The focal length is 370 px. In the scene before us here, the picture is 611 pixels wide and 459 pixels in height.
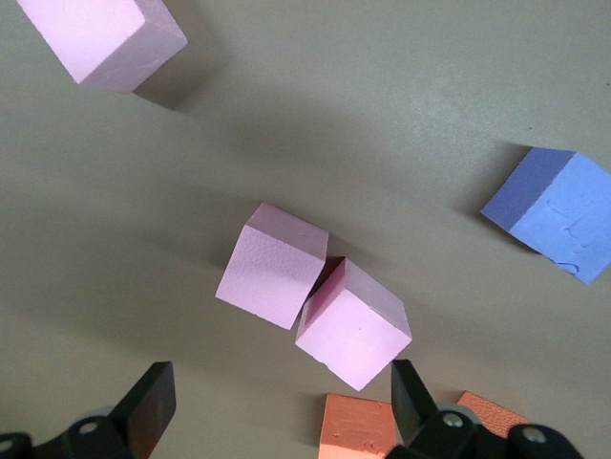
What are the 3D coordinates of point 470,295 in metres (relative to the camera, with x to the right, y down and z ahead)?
(0.134, 0.053, 0.302)

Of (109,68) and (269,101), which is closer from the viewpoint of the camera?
(109,68)

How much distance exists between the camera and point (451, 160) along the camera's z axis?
0.275 meters

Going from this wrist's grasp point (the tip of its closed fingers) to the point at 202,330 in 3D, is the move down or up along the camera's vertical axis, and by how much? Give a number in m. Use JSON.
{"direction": "down", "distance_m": 0.034}

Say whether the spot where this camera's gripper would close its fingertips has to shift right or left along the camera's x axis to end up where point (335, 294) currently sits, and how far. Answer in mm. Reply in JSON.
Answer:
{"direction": "right", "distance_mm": 31}

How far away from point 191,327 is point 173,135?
0.175 m

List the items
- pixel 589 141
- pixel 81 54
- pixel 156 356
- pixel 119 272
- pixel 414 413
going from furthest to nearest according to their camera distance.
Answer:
pixel 156 356
pixel 119 272
pixel 589 141
pixel 81 54
pixel 414 413

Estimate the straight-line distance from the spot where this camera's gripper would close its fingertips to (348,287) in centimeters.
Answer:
10.4

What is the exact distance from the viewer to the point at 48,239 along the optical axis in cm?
34.0

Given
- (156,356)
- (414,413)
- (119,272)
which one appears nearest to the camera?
(414,413)

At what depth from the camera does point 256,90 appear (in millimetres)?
279

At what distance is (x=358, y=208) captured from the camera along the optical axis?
295 mm

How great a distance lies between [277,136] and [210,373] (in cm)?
23.5

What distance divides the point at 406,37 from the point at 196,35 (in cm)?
15.3

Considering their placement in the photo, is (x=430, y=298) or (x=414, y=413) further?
(x=430, y=298)

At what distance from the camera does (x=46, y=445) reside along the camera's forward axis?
104 mm

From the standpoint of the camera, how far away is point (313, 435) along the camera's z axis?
1.197 ft

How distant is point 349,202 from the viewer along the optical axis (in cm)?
29.4

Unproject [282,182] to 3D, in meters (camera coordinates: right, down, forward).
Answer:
(-0.020, -0.039, 0.296)

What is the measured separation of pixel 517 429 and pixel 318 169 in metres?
0.222

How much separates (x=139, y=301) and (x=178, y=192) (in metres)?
0.116

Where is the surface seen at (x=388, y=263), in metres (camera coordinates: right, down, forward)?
(0.066, 0.027, 0.304)

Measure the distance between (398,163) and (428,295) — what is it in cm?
11.3

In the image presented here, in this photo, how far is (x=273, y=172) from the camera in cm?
29.5

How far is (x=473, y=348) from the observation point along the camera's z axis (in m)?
0.315

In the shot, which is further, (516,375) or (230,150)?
(516,375)

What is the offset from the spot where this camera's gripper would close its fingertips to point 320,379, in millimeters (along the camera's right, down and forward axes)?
(23, 79, 181)
